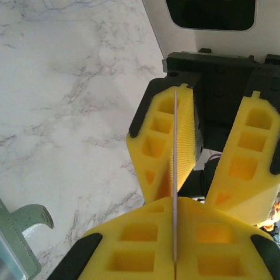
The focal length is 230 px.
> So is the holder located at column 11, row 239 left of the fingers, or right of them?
Left.
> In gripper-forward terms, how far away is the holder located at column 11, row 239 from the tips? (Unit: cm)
5.8 centimeters.
